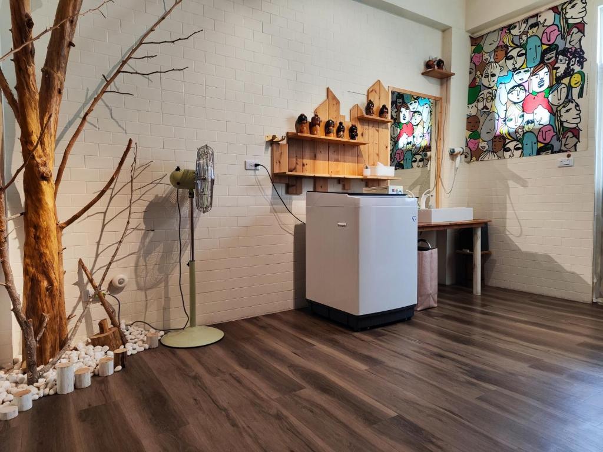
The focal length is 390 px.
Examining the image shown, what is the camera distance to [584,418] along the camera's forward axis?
1.74 metres

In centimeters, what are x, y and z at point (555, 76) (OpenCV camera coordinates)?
(254, -150, 391)

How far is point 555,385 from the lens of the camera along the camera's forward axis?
205 centimetres

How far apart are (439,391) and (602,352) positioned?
133 centimetres

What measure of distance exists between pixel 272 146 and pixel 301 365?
188 centimetres

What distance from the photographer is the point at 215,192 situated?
3141 millimetres

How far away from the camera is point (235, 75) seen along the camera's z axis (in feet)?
10.5

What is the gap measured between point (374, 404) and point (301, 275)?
1857 mm

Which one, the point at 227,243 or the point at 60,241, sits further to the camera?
the point at 227,243

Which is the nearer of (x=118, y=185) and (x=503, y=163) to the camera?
(x=118, y=185)

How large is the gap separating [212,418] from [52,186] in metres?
1.57

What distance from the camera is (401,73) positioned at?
13.9 feet

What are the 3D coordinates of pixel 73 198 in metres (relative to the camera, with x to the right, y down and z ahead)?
(-1.49, -0.18, 2.57)

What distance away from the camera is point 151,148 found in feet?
9.39

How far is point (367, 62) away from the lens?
3953mm

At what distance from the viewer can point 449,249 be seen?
4.61 metres

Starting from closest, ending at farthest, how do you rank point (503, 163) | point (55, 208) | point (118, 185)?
point (55, 208), point (118, 185), point (503, 163)

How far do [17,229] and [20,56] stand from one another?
1004mm

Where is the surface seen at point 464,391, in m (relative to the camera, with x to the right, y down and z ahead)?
(0.83, 0.84, 2.00)

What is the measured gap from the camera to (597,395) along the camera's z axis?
6.37 ft

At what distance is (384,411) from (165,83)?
8.51 feet

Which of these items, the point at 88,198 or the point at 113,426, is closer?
the point at 113,426

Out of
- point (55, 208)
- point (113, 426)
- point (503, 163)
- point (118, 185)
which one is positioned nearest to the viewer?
point (113, 426)
